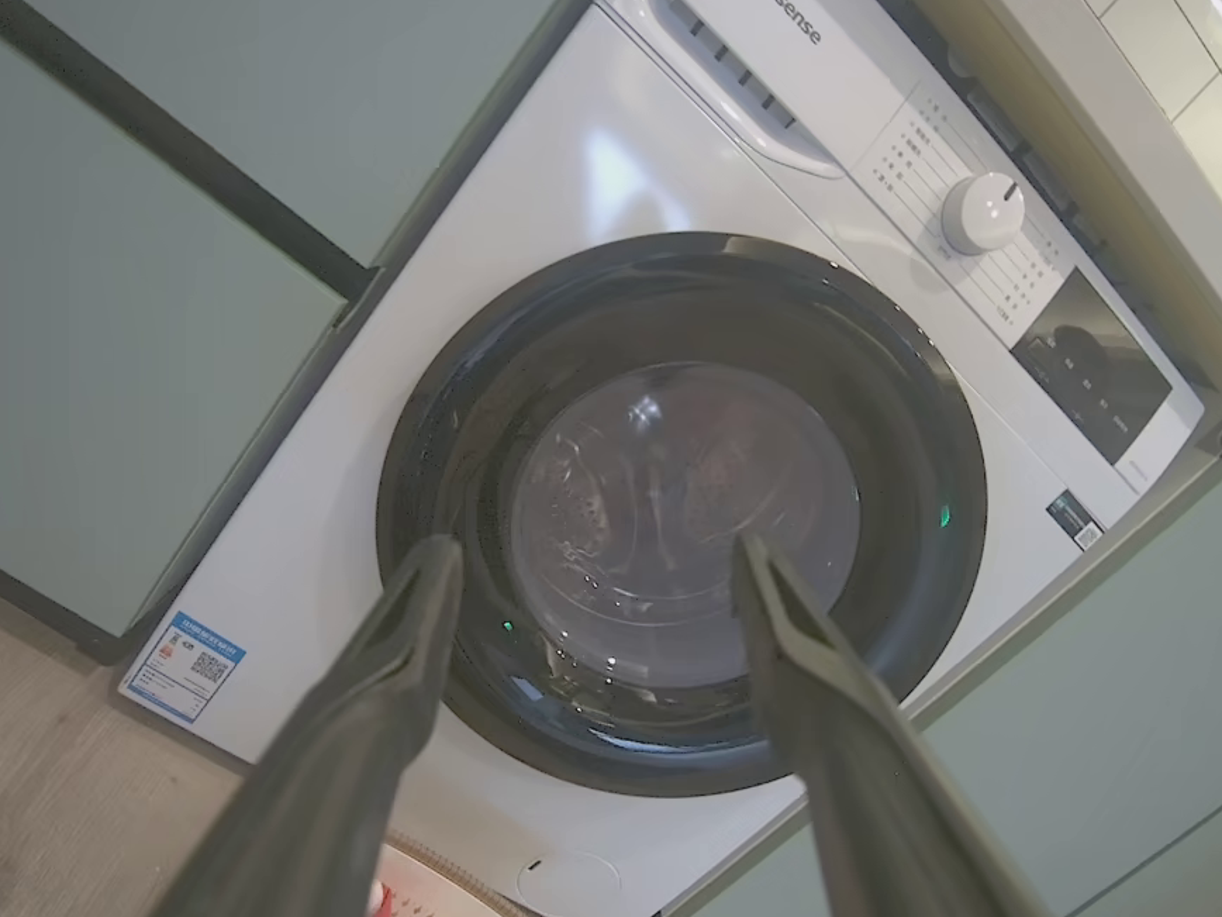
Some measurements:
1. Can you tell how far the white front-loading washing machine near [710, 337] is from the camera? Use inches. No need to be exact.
21 in
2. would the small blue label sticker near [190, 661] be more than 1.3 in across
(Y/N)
Y
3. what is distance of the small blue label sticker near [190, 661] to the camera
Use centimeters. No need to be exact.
63 cm
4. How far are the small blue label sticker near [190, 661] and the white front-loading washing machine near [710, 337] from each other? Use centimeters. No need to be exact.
55 cm
